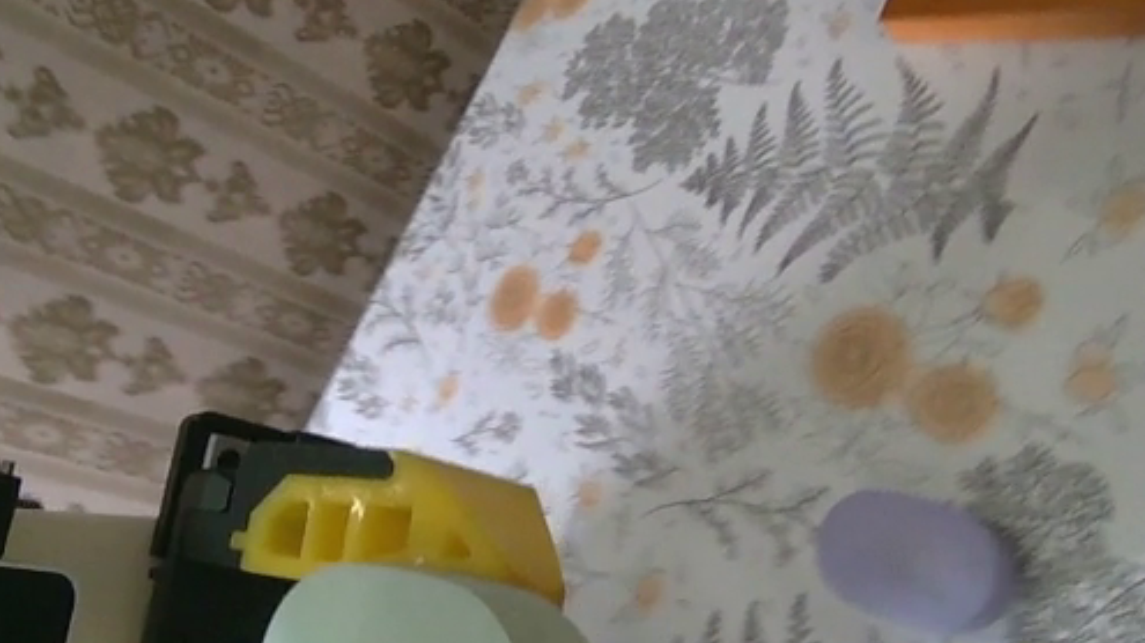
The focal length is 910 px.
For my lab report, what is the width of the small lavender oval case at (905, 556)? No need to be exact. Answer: 4 cm.
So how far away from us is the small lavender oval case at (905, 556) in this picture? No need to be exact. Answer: 28 cm.
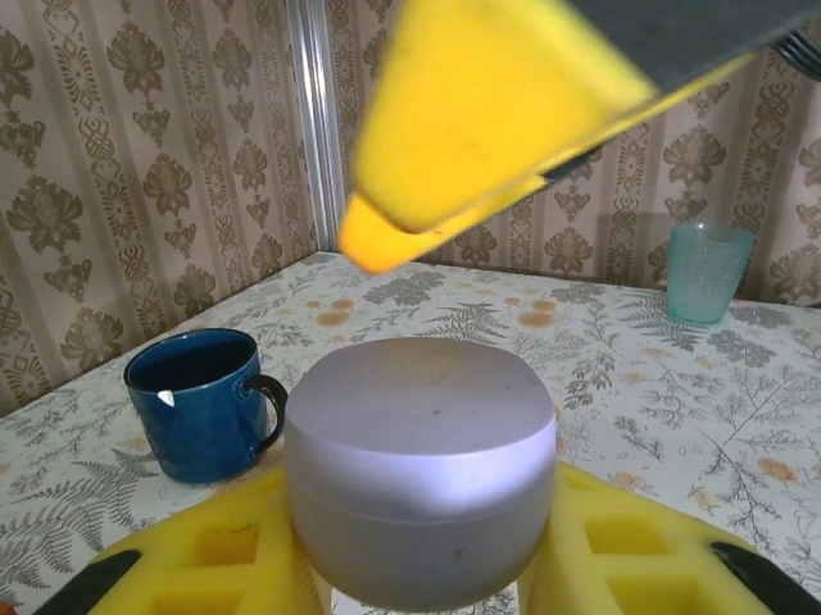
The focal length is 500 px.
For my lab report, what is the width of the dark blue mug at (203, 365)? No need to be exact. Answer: 9 cm.
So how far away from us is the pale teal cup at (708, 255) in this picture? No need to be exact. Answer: 50 cm.
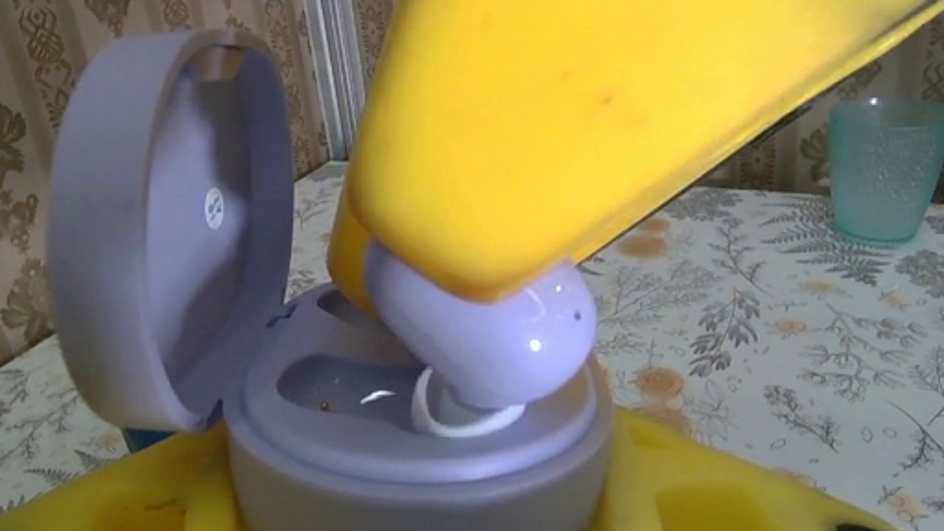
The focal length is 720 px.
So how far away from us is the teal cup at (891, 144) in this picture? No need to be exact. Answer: 50 cm.
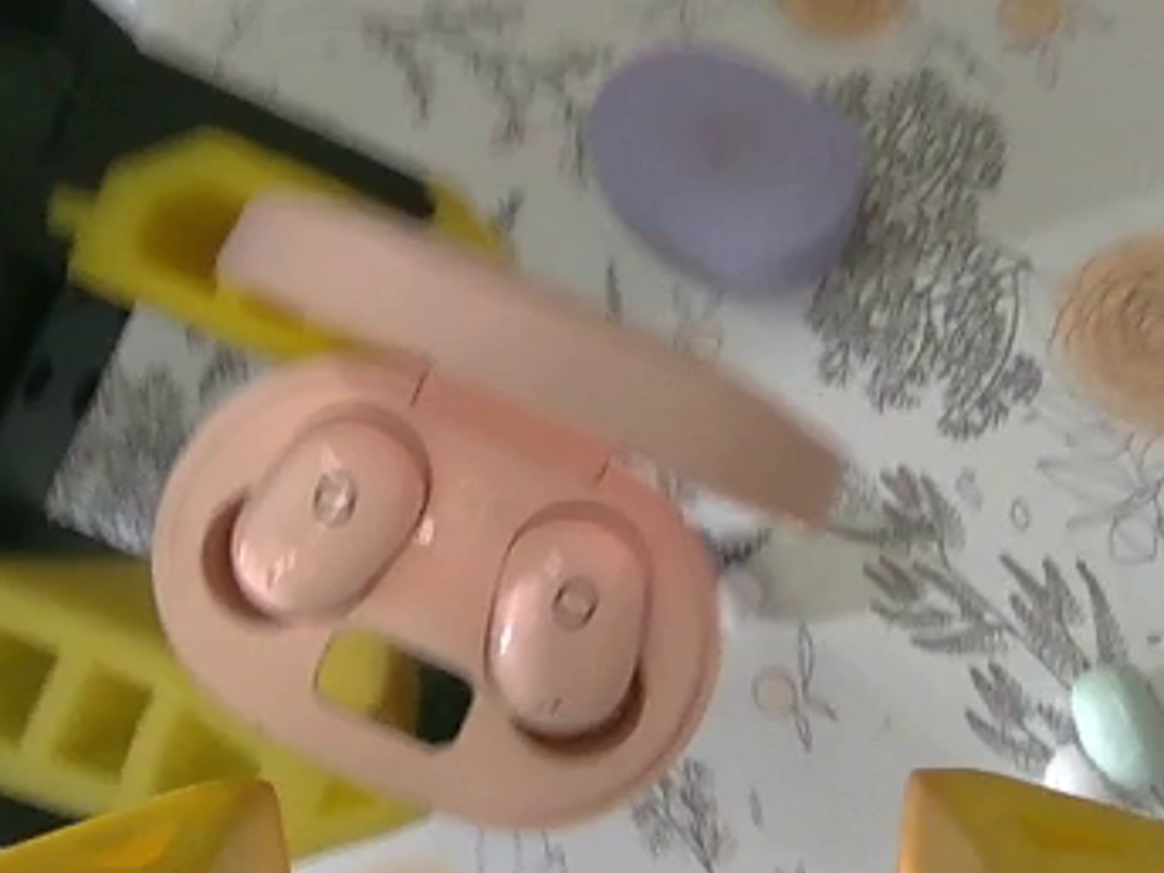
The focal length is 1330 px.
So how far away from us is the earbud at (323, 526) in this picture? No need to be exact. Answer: 13 cm.
